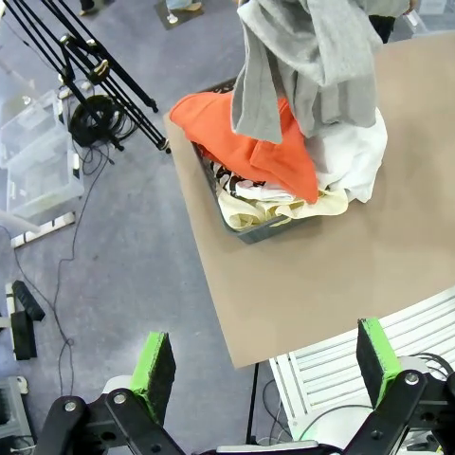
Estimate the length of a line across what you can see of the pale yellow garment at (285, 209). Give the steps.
Real size ~ 19.9 cm
Edge pixels: (220, 208), (345, 210)
Size in pixels = sqrt((345 - 220)**2 + (210 - 208)**2) = 125 px
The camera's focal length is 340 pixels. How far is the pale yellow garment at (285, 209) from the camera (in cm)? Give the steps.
Distance = focal length * real size / size in pixels = 340 * 19.9 / 125 = 54.1 cm
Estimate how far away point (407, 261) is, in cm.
62.2
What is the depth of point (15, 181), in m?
1.791
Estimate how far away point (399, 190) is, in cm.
65.7
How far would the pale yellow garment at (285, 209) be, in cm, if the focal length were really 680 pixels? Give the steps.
Distance = focal length * real size / size in pixels = 680 * 19.9 / 125 = 108.3 cm
